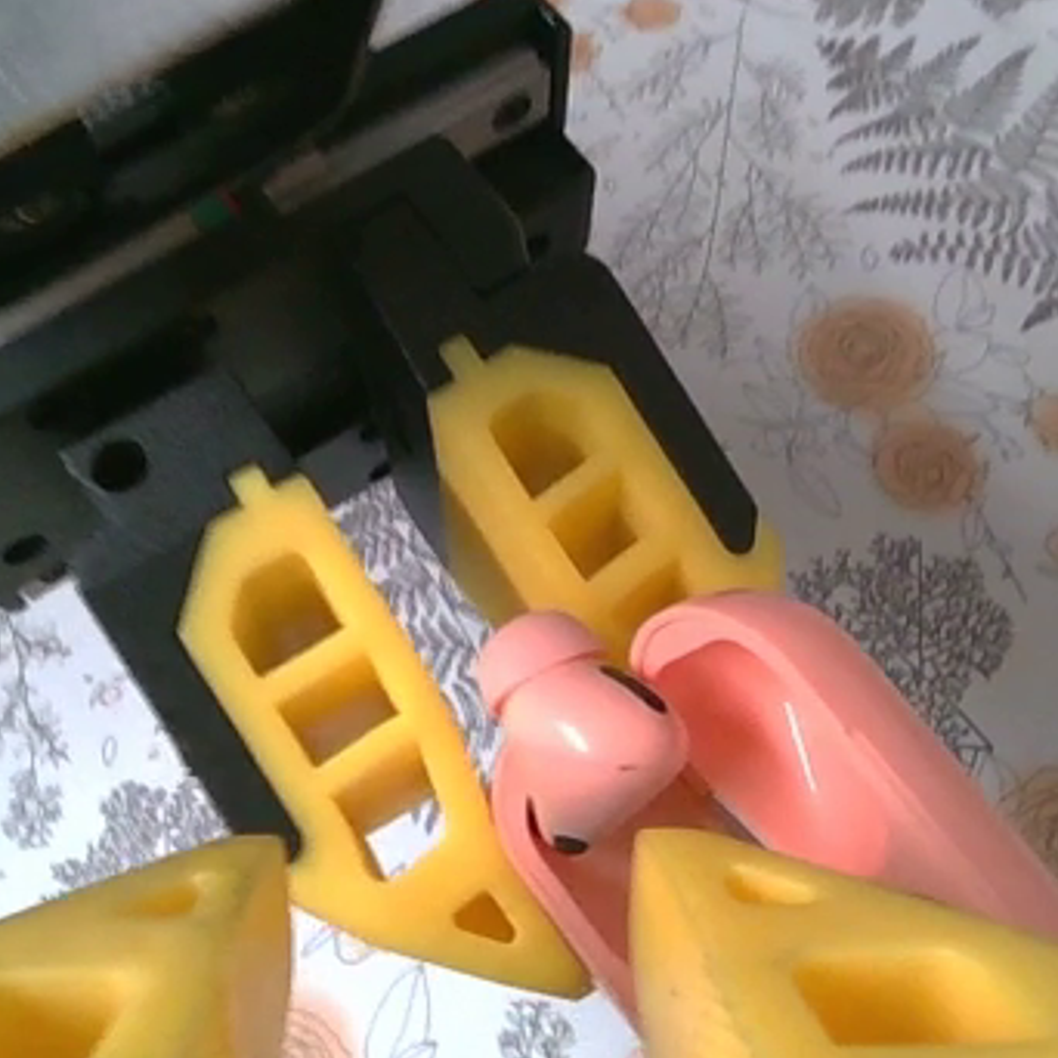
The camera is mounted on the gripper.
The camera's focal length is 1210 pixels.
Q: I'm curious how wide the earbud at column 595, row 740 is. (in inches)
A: 0.6 inches
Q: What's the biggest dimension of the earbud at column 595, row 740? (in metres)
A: 0.020 metres
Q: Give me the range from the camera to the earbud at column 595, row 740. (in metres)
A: 0.107 metres
